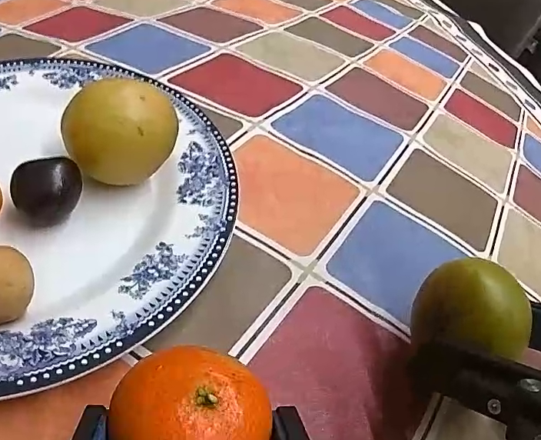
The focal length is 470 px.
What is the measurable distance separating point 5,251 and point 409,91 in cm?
31.9

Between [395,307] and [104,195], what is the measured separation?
0.136 metres

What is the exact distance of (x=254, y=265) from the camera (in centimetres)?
19.5

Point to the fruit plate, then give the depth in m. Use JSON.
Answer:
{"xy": [117, 268], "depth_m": 0.172}

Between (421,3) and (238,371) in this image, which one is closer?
(238,371)

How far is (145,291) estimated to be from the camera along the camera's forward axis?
0.160 m

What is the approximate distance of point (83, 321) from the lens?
146 millimetres

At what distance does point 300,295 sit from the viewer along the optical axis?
0.621ft

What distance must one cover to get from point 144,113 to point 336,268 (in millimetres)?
104

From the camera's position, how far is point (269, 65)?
0.331 m

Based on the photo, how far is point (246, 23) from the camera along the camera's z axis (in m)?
0.384

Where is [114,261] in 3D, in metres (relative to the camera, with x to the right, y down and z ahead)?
(-0.060, 0.015, 0.175)

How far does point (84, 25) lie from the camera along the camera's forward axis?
335 mm

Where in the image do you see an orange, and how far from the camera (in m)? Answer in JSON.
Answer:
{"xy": [190, 427], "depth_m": 0.089}

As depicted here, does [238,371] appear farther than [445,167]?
No

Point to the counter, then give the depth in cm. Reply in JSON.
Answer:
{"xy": [349, 145], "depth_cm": 27.7}

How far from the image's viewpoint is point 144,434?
0.088 metres

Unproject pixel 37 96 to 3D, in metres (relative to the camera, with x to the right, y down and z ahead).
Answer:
(-0.128, -0.075, 0.240)

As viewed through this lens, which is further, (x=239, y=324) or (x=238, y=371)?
(x=239, y=324)

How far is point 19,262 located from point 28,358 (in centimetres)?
3.4
